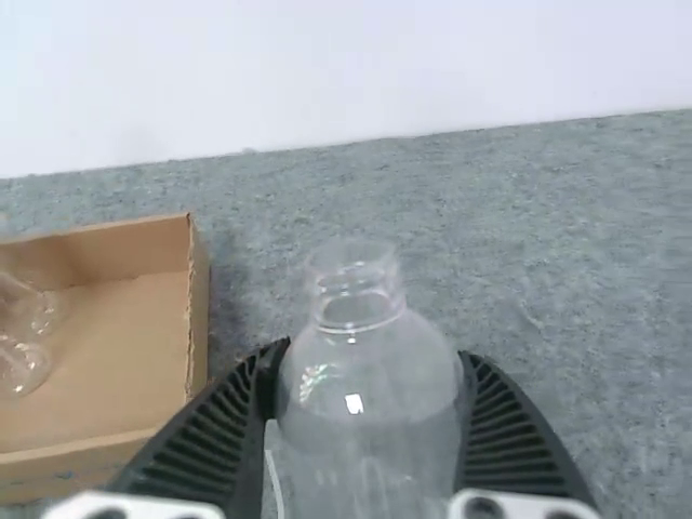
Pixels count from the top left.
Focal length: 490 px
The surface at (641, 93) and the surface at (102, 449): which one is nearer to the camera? The surface at (102, 449), by the look of it.
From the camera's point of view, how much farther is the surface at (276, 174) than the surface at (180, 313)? 10.5 cm more distance.
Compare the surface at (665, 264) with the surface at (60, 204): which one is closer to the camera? It looks like the surface at (665, 264) is nearer.
